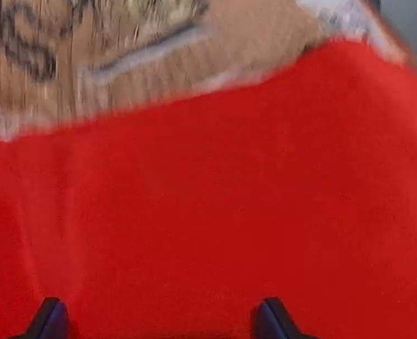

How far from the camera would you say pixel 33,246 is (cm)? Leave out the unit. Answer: 14.4
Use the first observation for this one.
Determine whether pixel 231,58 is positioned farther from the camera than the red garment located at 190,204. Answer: yes
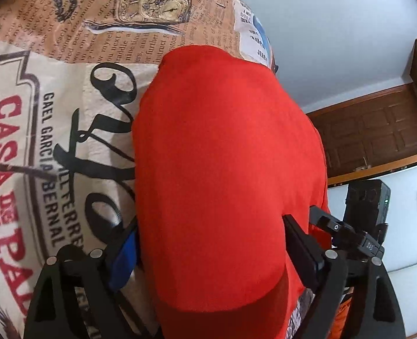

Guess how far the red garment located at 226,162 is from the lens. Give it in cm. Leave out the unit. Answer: 7.5
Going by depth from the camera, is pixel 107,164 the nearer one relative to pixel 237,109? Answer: no
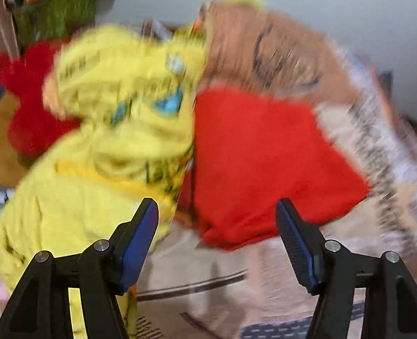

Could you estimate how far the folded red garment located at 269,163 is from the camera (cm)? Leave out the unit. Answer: 29.4
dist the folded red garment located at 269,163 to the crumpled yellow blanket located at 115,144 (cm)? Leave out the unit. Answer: 20.2
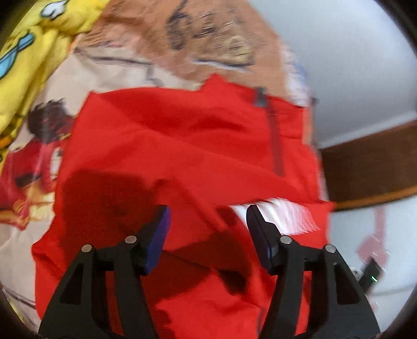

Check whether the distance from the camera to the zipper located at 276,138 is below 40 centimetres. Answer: yes
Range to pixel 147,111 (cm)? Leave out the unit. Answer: 18.4
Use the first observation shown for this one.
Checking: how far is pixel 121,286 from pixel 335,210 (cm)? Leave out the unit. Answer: 10.4
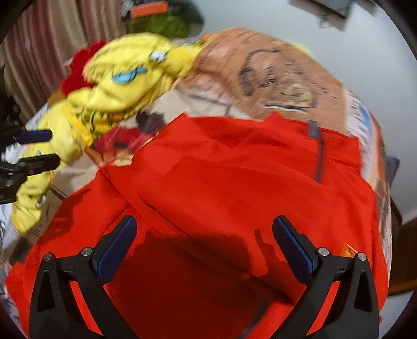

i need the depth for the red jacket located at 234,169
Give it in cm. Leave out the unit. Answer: 20.2
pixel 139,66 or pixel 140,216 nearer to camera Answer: pixel 140,216
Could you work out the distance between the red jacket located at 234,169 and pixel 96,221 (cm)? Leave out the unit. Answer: 18.1
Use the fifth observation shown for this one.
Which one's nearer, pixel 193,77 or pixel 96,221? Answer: pixel 96,221
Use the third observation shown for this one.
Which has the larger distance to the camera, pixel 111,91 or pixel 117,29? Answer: pixel 117,29
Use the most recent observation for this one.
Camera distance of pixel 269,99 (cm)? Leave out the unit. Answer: 34.1
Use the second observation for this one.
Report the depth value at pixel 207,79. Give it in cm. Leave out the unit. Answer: 8.2
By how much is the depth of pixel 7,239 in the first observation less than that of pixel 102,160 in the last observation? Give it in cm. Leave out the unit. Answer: 11.9
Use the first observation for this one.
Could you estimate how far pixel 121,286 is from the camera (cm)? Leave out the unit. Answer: 13.6
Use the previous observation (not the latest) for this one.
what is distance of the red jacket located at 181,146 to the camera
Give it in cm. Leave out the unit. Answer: 18.7
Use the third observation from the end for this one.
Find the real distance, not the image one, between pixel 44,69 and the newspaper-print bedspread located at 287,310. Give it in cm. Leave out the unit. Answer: 51.6
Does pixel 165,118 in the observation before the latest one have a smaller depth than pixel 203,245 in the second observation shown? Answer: no
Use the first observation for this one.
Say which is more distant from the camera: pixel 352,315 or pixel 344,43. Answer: pixel 344,43
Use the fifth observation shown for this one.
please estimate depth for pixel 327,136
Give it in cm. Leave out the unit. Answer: 23.3
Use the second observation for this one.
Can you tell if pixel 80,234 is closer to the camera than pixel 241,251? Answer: no
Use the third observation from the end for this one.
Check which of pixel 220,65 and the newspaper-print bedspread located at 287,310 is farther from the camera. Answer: pixel 220,65
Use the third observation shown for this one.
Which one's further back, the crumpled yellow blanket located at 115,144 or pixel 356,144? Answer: pixel 356,144
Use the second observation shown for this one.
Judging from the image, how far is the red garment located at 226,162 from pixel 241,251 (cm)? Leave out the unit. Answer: 3.9
